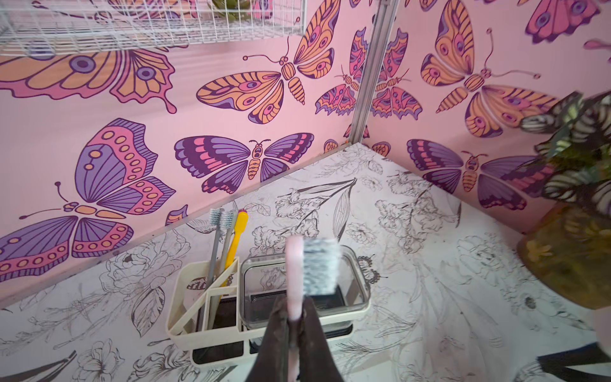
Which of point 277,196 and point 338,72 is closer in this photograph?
point 277,196

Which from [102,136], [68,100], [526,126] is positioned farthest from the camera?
[526,126]

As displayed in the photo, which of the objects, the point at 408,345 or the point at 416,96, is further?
the point at 416,96

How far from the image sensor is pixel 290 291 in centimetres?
7.4

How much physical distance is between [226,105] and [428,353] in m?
0.519

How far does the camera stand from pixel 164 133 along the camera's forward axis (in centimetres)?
38.6

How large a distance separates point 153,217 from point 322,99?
490mm

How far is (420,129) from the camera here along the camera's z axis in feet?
1.996

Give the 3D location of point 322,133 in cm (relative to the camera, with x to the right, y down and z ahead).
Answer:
(8.4, -15.6, 66.5)

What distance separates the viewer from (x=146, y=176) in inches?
15.72

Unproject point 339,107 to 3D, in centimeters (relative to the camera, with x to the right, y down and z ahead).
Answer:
(13.4, -22.9, 65.5)

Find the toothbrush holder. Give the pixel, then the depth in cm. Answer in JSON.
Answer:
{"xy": [185, 317], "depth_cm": 23.4}

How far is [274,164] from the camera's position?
0.596 meters

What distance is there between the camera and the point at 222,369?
0.282m

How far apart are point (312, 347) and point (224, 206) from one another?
0.465 m

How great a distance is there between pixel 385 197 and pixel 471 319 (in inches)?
10.81

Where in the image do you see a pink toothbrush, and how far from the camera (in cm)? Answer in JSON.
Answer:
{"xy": [294, 264], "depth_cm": 6.7}

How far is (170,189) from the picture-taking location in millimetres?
440

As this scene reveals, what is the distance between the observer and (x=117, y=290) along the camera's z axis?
13.74 inches
